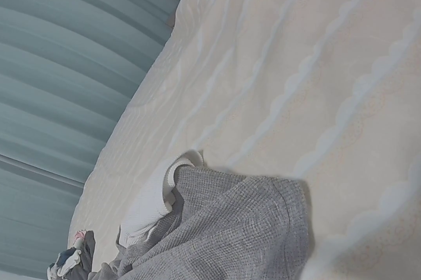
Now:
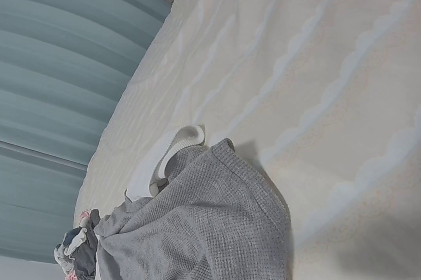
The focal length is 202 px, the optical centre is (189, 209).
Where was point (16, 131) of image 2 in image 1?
[15, 146]
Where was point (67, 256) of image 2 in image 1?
[60, 277]
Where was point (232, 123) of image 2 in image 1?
[228, 162]
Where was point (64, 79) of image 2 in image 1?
[65, 97]
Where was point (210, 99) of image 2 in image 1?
[207, 134]
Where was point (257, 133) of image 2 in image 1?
[253, 175]
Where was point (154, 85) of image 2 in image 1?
[152, 111]
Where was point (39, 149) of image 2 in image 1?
[36, 165]
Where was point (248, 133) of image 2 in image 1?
[243, 175]
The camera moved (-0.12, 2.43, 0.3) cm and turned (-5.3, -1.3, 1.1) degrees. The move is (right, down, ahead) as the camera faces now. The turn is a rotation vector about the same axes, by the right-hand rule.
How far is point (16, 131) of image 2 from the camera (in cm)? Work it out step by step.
In image 1: (15, 146)
Lens distortion: too large to triangulate
Estimated depth ≈ 115.2 cm
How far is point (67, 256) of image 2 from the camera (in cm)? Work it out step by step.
In image 1: (60, 277)
Lens distortion: too large to triangulate
Estimated depth ≈ 72.4 cm
